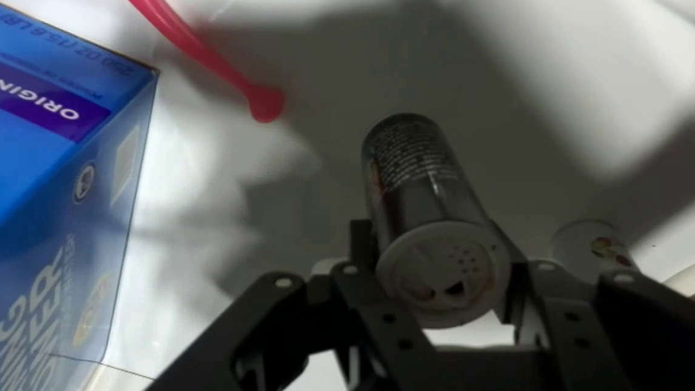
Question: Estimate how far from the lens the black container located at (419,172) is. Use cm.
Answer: The depth is 15.2 centimetres.

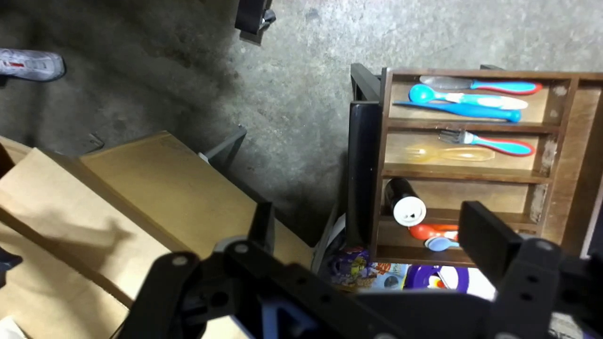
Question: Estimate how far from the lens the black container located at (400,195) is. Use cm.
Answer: The depth is 47.1 centimetres.

